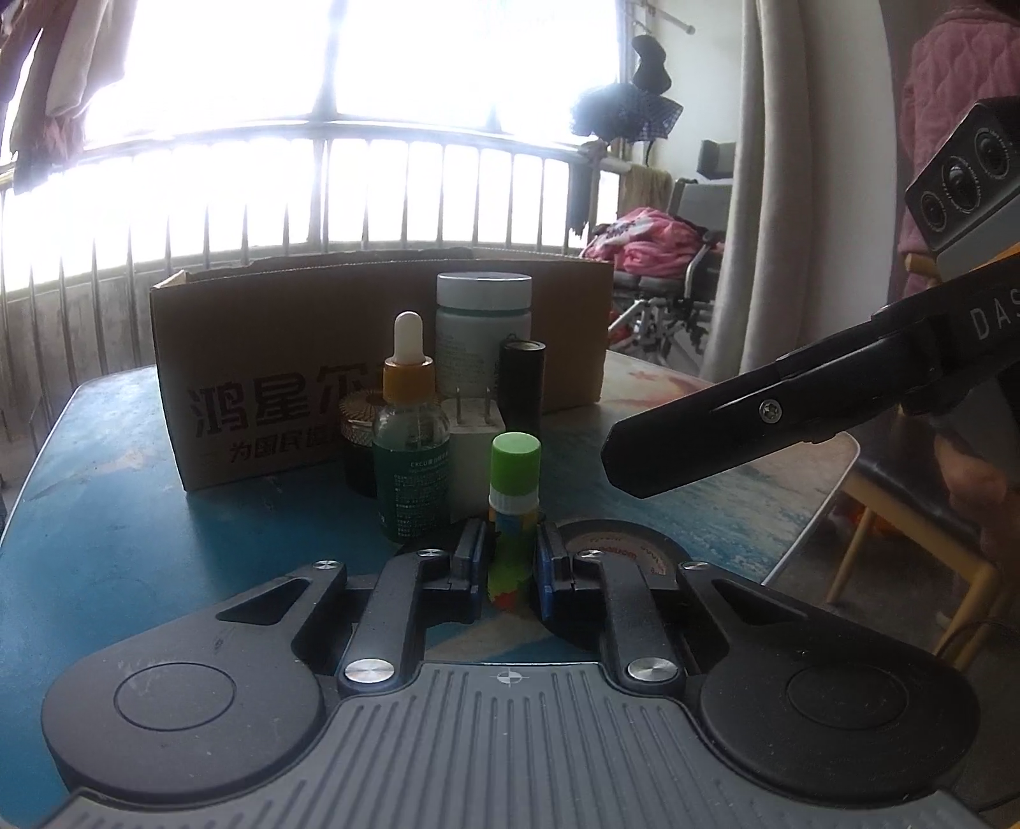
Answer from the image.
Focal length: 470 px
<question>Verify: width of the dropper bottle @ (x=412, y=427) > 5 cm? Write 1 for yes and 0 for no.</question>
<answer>0</answer>
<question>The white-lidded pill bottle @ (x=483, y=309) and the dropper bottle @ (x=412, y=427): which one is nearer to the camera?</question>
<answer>the dropper bottle</answer>
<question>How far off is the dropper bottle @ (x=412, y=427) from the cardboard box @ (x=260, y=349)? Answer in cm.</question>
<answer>11.1 cm</answer>
